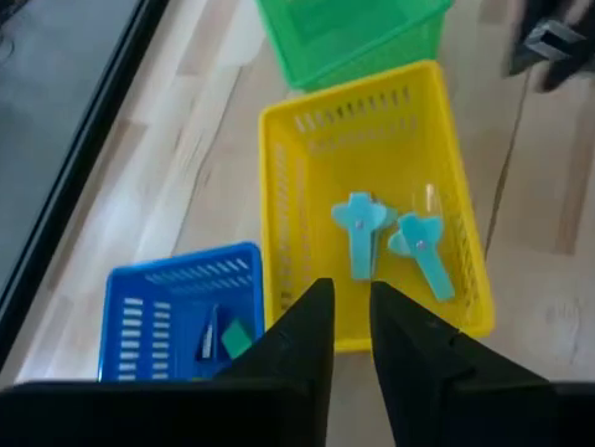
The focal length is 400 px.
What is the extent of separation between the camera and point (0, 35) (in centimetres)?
224.8

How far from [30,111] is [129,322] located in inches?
82.68

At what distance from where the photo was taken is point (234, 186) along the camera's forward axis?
326mm

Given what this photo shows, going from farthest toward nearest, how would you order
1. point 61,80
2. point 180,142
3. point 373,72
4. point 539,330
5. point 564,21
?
point 61,80 > point 180,142 > point 373,72 > point 539,330 > point 564,21

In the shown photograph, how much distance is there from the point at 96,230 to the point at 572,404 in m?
0.397

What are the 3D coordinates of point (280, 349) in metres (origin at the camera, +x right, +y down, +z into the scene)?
(-0.003, 0.021, 0.068)

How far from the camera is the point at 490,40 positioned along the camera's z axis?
0.276 metres

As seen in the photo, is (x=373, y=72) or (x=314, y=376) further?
(x=373, y=72)

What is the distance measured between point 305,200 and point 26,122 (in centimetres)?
211.9

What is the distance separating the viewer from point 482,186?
9.82 inches

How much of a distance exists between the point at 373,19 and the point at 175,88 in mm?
193

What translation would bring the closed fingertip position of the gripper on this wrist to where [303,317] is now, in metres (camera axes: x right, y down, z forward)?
(-0.014, -0.001, -0.027)

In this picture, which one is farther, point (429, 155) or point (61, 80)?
point (61, 80)

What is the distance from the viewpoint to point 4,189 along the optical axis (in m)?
1.826

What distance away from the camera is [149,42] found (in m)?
0.421

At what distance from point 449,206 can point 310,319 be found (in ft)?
0.576

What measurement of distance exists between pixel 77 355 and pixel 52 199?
147 mm

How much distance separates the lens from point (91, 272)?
0.360m

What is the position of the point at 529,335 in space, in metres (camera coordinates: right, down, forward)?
(0.130, 0.063, 0.217)

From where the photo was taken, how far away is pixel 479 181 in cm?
25.1

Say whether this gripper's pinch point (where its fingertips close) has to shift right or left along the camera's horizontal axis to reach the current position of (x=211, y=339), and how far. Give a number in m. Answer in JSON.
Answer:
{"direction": "left", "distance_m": 0.074}

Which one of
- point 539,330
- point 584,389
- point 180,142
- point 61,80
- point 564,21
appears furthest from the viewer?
point 61,80

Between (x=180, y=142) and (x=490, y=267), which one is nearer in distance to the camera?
(x=490, y=267)

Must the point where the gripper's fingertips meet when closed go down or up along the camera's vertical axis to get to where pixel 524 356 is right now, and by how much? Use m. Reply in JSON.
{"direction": "down", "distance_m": 0.054}

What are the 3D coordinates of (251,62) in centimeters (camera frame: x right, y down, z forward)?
(-4.1, -14.3, 35.9)

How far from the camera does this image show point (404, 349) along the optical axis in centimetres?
7.4

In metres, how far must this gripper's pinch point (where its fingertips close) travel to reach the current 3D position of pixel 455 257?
0.151
